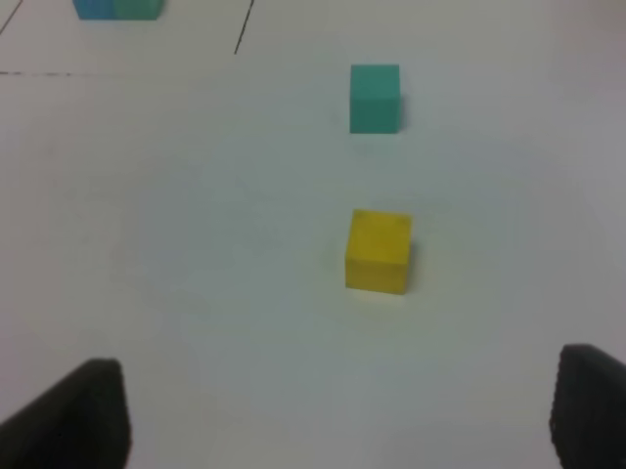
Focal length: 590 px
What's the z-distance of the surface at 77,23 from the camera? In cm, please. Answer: 61.9 cm
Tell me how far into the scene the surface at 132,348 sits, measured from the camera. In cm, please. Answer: 37.7 cm
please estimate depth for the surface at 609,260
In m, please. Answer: 0.398 m
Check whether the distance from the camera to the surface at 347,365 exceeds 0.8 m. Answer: No
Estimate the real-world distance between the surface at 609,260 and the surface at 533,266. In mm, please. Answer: 50 mm
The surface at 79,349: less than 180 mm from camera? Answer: No
